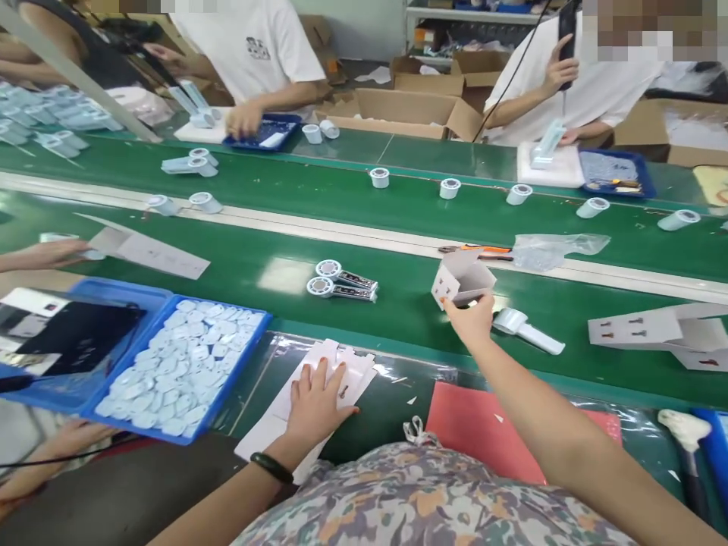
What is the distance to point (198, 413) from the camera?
0.527m

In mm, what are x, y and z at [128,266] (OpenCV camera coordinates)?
(-690, -26, 839)

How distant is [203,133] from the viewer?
39.63 inches

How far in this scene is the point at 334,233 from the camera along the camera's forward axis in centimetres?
70.6

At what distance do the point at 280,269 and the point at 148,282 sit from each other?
0.394 meters

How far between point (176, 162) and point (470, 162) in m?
1.103

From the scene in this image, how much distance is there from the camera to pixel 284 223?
0.766 meters

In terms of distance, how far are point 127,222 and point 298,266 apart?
470 millimetres

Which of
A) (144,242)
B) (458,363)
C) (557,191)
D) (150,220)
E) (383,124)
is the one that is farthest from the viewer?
(383,124)

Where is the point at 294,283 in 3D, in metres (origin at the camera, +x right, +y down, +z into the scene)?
(-0.191, 0.041, 0.722)

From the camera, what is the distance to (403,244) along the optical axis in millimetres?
641

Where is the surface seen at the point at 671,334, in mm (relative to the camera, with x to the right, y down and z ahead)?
(501, 134, 317)

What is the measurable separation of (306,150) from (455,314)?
38.55 inches

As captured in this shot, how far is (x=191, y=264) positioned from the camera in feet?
2.273

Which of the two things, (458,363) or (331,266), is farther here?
(331,266)

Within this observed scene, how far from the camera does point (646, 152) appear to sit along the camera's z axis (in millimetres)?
882

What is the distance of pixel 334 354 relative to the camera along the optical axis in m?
0.547

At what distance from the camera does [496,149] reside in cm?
89.7

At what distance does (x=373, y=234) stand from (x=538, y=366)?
60.1cm

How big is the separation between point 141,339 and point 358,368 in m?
0.502

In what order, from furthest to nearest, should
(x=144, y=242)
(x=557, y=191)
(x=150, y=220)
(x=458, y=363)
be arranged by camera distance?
(x=150, y=220)
(x=557, y=191)
(x=144, y=242)
(x=458, y=363)
